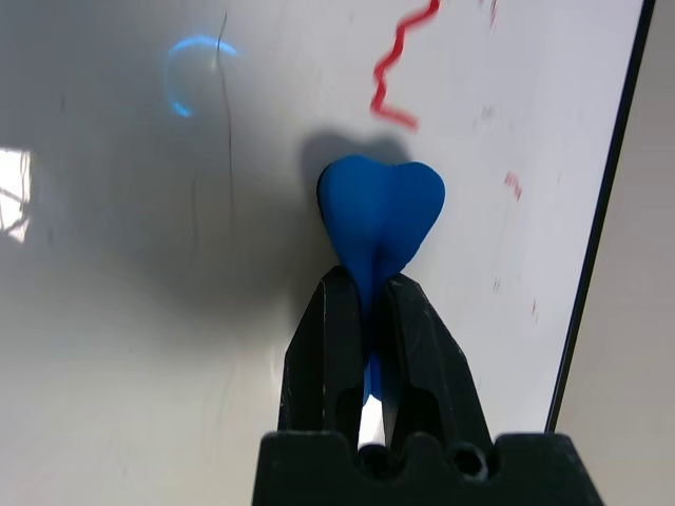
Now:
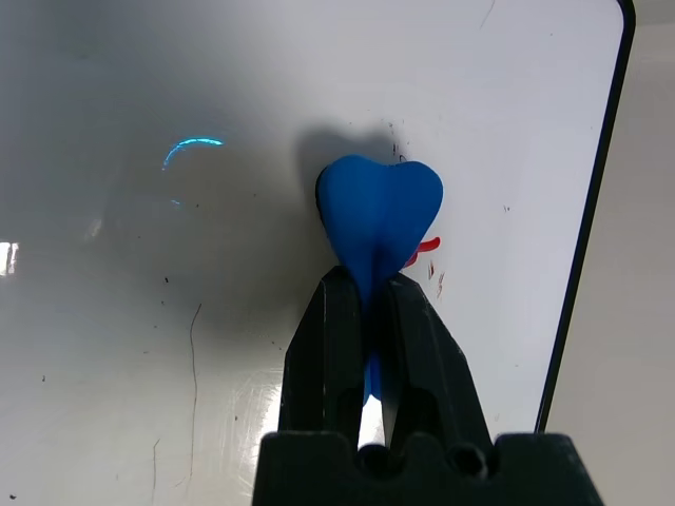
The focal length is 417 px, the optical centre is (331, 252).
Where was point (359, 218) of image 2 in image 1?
moved
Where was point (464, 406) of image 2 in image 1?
on the gripper
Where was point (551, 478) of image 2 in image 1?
on the gripper
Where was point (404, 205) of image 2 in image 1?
moved
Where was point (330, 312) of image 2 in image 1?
on the gripper
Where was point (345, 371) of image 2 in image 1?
on the gripper
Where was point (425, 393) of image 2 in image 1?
on the gripper
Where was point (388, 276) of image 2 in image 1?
on the gripper
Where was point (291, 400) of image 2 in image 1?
on the gripper
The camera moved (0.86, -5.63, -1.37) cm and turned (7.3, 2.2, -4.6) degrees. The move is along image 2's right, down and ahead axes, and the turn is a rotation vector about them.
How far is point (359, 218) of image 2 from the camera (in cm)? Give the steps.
Match in image 1: it moved, so can't triangulate
Depth by eye ~ 11.3 cm
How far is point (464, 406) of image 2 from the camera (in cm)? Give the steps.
Match in image 1: it moves with the camera, so can't triangulate
Depth by eye ~ 7.5 cm
